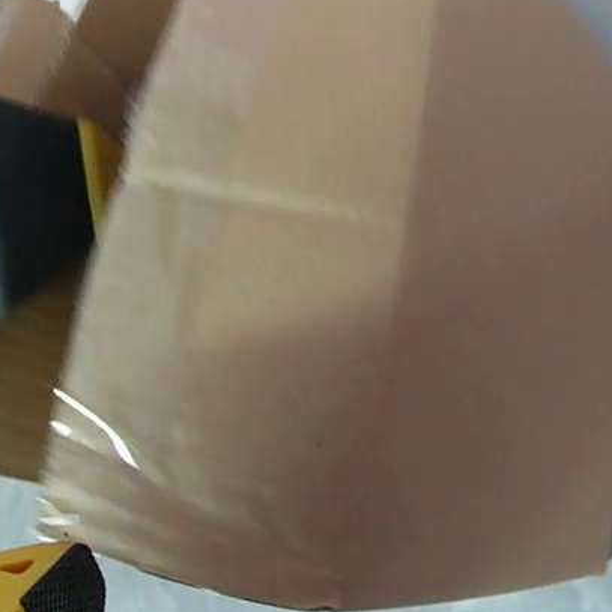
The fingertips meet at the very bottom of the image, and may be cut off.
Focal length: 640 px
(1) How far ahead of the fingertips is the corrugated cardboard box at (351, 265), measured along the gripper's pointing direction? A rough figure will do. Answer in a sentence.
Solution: Moving straight along its axis, the tool tip reaches the level of the corrugated cardboard box at (351, 265) after 3 in.
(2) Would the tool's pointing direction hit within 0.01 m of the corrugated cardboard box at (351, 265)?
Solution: No
